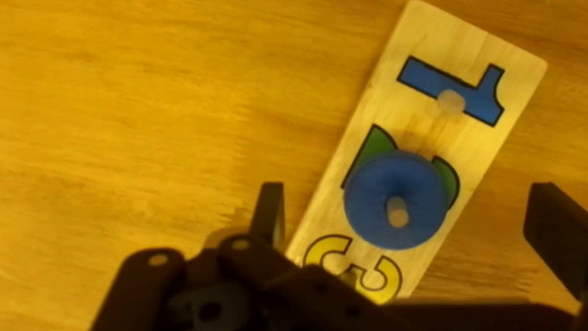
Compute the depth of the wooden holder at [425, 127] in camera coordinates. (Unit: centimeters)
~17.1 cm
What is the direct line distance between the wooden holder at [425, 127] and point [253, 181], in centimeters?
~7.3 cm
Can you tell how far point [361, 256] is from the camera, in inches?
~7.4 in
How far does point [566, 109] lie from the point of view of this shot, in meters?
~0.163 m
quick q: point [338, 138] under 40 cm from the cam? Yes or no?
yes
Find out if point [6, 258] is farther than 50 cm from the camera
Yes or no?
no
